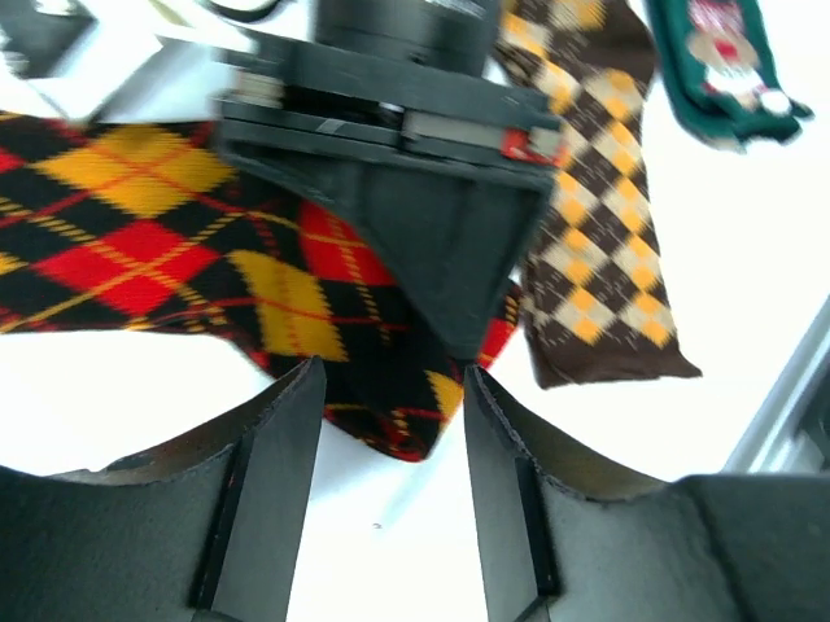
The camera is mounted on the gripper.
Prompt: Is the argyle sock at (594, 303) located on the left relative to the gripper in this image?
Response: no

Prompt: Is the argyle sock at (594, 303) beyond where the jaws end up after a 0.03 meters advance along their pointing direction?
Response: yes

